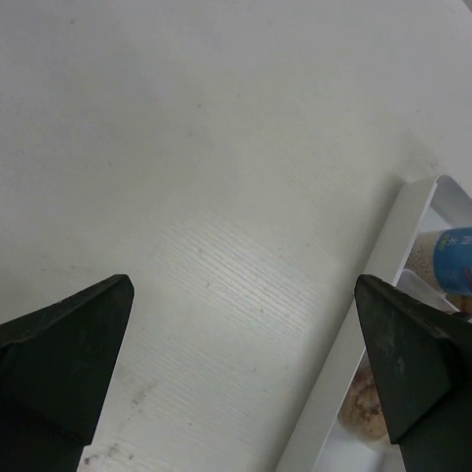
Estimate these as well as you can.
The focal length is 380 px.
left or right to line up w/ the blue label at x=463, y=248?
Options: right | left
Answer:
right
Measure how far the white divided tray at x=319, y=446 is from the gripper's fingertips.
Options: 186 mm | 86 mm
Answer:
186 mm
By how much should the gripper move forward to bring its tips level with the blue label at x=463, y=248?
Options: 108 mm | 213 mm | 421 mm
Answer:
108 mm
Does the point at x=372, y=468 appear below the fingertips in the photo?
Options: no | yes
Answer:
yes
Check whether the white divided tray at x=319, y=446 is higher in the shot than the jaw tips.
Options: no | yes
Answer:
no
